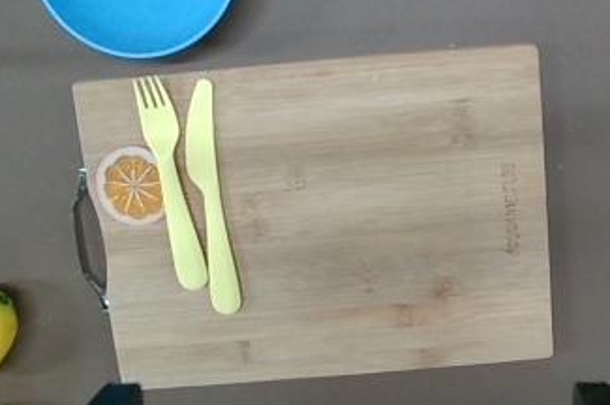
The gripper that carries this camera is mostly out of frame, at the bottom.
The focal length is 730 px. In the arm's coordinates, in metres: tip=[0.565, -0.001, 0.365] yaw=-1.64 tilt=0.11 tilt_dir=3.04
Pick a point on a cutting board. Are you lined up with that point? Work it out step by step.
Cutting board: at (316, 210)
Spot straight below the gripper: (392, 110)
Offset right in the picture ≈ -0.057 m
Offset up in the picture ≈ -0.073 m
Picture right, in the arm's axes = (cos(yaw), sin(yaw)) = (cos(-1.64), sin(-1.64)) = (-0.069, -0.998)
Picture up, in the arm's axes = (-sin(yaw), cos(yaw)) = (0.998, -0.069)
Move = offset right × picture right + offset up × picture up = -0.057 × (-0.069, -0.998) + (-0.073) × (0.998, -0.069) = (-0.069, 0.062) m
Target = tip + move = (0.565, -0.001) + (-0.069, 0.062) = (0.496, 0.061) m
Distance to move = √((-0.069)² + 0.062²) = 0.093 m
Lined up (within 0.02 m)? 0.093 ≥ 0.02, so no
